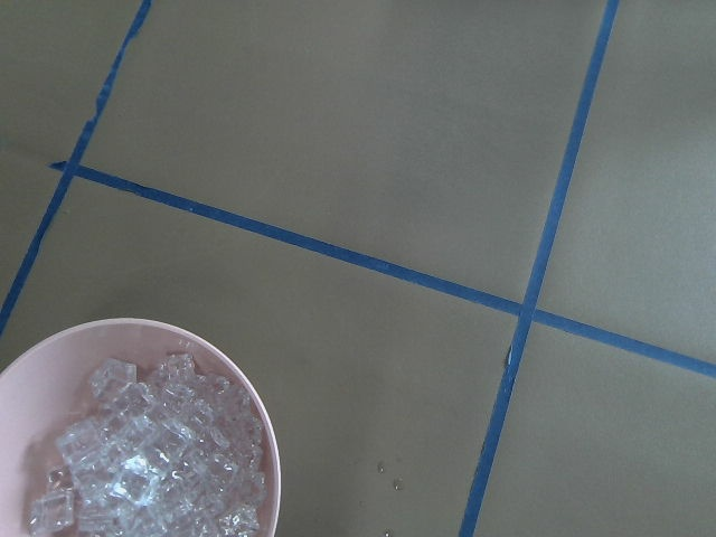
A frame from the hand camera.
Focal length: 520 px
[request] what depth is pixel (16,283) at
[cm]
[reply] 42.9
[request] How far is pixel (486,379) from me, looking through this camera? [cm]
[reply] 40.5
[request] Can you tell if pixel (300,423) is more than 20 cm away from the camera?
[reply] yes
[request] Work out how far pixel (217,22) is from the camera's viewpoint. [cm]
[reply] 47.0
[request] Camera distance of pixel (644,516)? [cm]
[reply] 38.4
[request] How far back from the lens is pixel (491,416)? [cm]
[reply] 40.0
